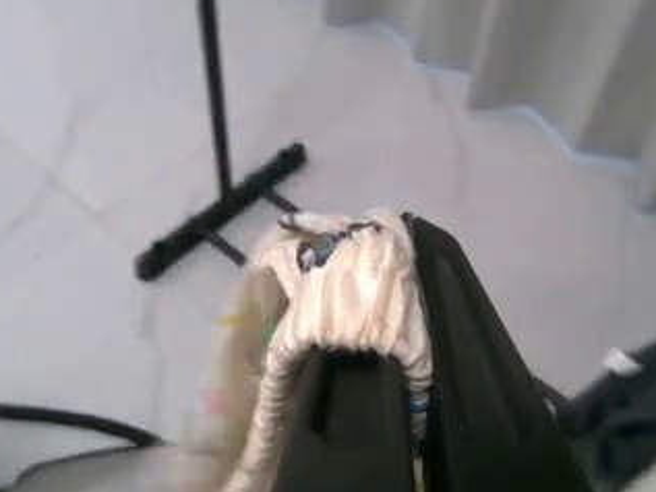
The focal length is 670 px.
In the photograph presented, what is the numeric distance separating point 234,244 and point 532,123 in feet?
2.340

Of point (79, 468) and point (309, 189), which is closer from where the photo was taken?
point (79, 468)

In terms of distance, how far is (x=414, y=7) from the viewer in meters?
1.481

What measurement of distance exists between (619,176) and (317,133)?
62.9cm

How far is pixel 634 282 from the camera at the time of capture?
121.1cm

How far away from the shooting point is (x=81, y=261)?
1.146 metres

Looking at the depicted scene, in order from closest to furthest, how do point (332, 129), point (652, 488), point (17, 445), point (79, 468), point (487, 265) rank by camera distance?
point (652, 488) → point (79, 468) → point (17, 445) → point (487, 265) → point (332, 129)

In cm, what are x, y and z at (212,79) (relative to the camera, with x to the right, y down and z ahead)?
(-17.1, -24.5, 99.0)

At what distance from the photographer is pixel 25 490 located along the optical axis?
661 millimetres

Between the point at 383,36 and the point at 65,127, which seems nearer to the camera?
the point at 65,127

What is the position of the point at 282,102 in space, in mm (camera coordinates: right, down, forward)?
(-99, -308, 1440)

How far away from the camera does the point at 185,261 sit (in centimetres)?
116.0

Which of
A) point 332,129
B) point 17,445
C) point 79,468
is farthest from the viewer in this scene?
point 332,129

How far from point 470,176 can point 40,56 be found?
3.167 feet

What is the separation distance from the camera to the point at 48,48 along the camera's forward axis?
1486 millimetres

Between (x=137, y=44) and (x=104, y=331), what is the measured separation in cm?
74.7

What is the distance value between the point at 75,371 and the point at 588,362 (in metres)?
0.824

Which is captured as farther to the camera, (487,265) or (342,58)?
(342,58)

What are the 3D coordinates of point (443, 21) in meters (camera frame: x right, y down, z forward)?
(0.250, -0.487, 1.449)

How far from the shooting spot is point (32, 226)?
1188 mm

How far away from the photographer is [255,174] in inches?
49.19

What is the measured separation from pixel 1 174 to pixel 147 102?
1.065 ft

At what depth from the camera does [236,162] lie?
52.11 inches
